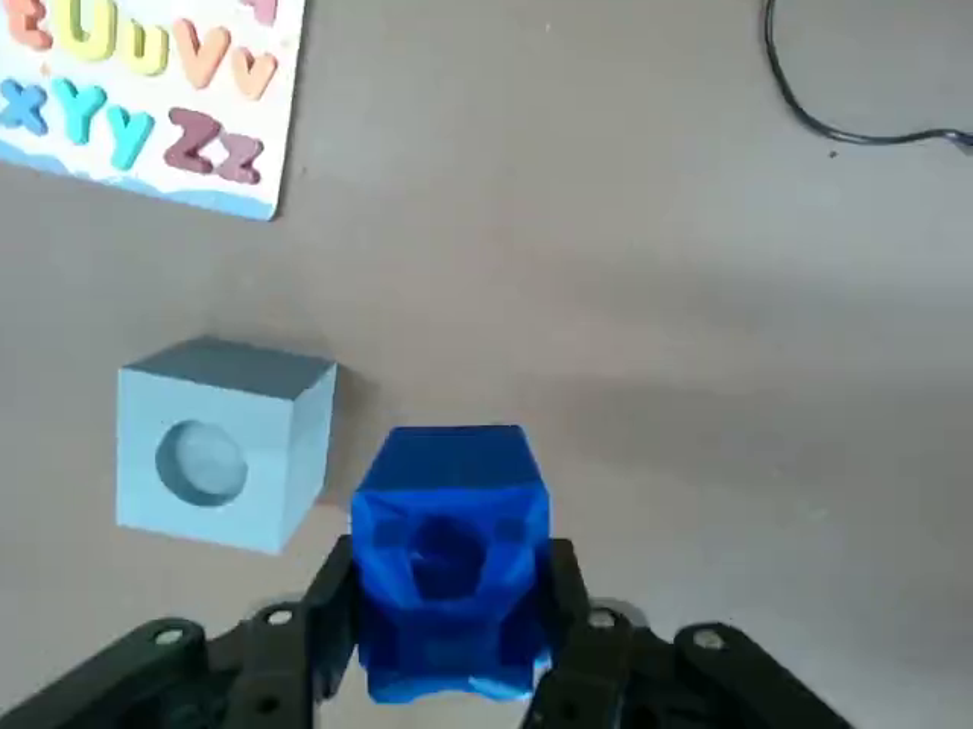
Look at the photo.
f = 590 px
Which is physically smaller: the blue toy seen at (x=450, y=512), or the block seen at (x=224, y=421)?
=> The blue toy
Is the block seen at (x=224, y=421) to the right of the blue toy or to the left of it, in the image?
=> Left
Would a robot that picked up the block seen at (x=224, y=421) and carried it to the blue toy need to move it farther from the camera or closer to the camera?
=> Closer
